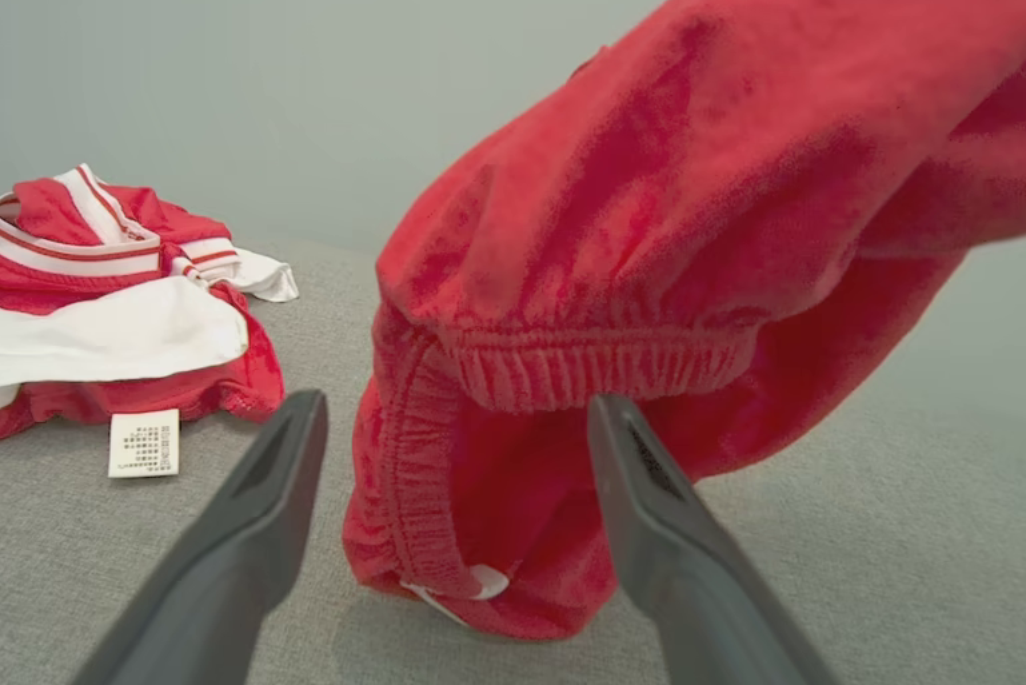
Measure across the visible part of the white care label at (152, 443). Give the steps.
Real size ~ 2.6 cm
Opposite edges: (110, 443), (176, 443)
Size in the image = 176 - 110 = 66 px
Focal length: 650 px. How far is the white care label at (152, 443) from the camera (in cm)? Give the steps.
Distance = focal length * real size / size in the image = 650 * 2.6 / 66 = 25.6 cm
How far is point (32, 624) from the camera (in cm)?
21.2
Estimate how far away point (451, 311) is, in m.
0.125
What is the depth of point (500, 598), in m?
0.209
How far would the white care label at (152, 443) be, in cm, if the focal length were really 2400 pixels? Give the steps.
Distance = focal length * real size / size in the image = 2400 * 2.6 / 66 = 94.5 cm
